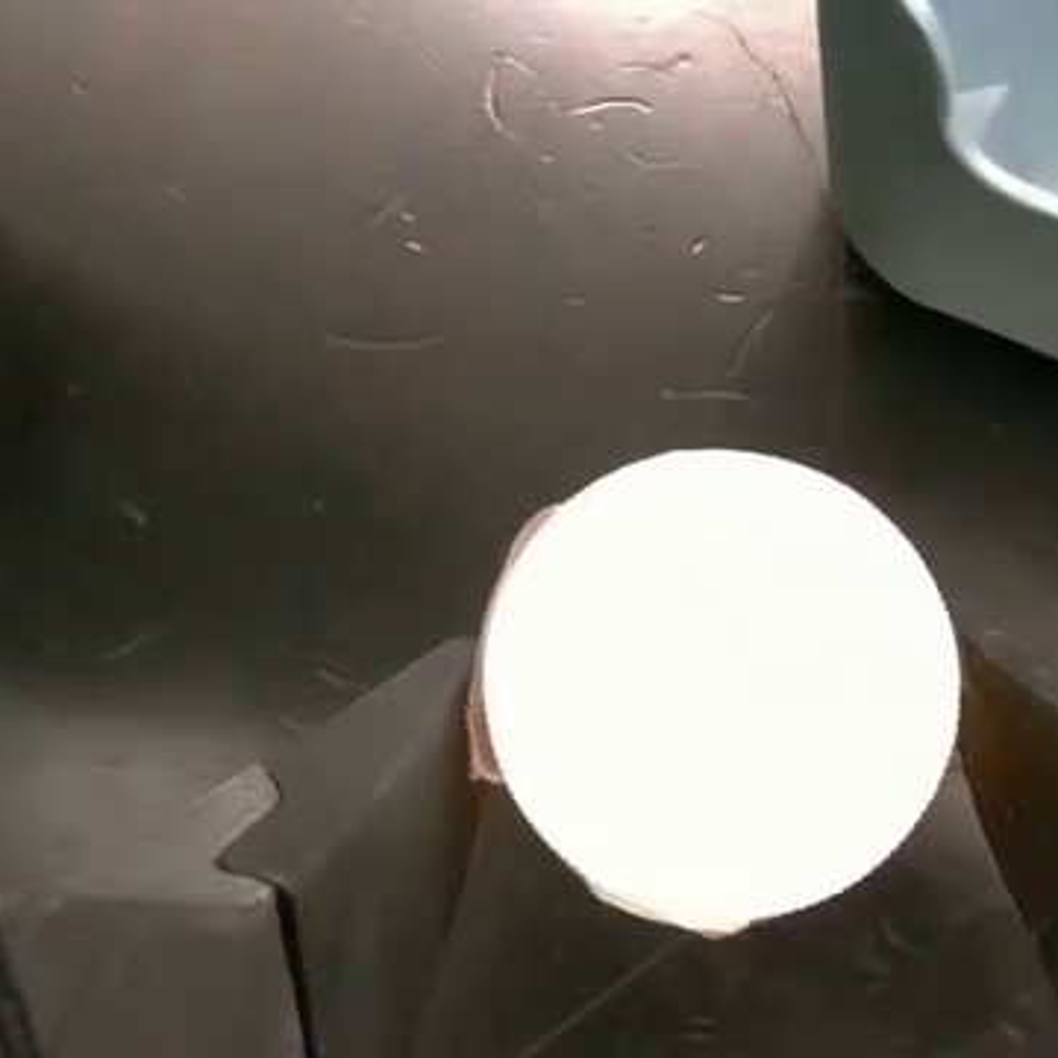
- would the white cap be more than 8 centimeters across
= No
